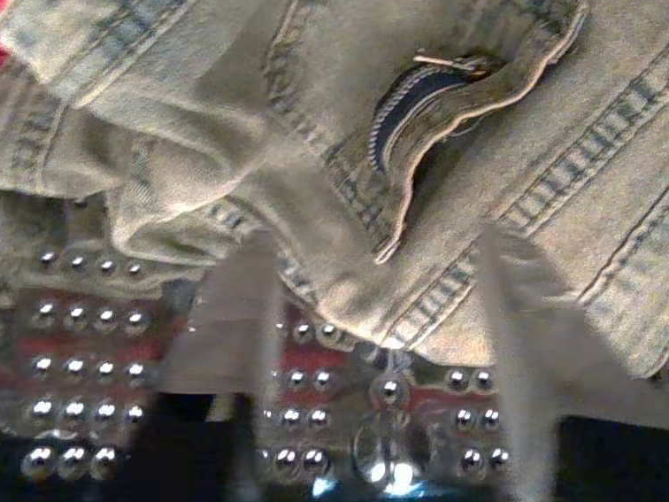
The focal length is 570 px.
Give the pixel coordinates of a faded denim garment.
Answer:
(435, 119)

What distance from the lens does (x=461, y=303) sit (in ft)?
0.609

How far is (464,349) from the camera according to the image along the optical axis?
0.609ft

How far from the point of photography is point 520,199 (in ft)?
0.571

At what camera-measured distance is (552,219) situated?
175 mm

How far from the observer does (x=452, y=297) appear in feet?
0.610

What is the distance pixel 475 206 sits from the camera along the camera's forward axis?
7.01 inches
